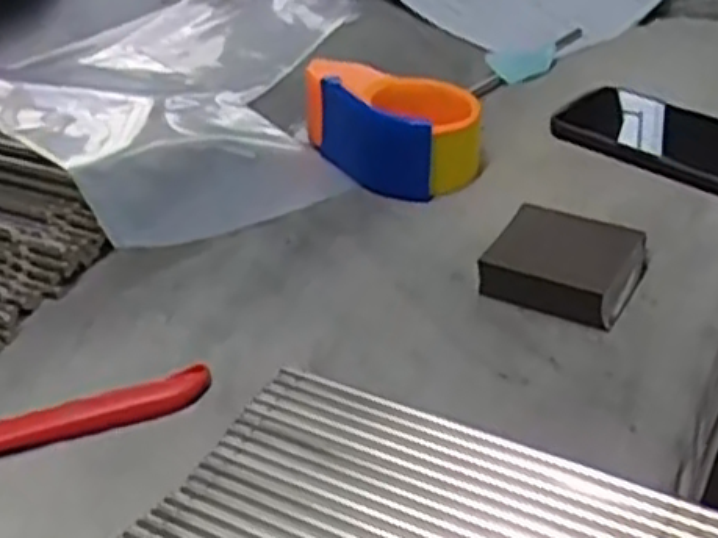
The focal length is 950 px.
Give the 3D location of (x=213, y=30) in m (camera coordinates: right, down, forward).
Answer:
(-0.148, -0.242, 0.971)

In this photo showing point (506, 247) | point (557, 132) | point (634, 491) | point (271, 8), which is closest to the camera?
point (634, 491)

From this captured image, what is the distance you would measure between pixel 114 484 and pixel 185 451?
35 millimetres

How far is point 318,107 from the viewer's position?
0.680 meters

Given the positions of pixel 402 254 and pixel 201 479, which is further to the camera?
pixel 402 254

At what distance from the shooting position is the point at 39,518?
0.431m

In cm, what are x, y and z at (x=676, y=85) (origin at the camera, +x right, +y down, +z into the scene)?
(28.7, -16.6, 85.6)

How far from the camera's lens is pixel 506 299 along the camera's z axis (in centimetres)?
53.9

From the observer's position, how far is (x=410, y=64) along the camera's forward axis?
0.862 metres

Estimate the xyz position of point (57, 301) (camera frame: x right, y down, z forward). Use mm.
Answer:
(-179, 19, 569)

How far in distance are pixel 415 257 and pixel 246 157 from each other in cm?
15.6

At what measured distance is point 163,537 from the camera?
41.9cm

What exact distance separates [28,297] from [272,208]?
16.5 centimetres

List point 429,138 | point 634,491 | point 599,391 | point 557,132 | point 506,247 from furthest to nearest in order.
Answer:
point 557,132
point 429,138
point 506,247
point 599,391
point 634,491

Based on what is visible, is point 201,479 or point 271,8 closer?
point 201,479

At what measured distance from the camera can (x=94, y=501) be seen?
17.24 inches

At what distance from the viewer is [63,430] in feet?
1.553

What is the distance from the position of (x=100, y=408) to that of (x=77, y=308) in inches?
3.91

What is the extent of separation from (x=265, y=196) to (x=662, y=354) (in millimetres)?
281

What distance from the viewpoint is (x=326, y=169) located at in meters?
0.679

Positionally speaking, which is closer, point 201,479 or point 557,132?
point 201,479

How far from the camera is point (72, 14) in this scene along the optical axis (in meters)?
1.085

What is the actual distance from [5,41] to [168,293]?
2.100 feet
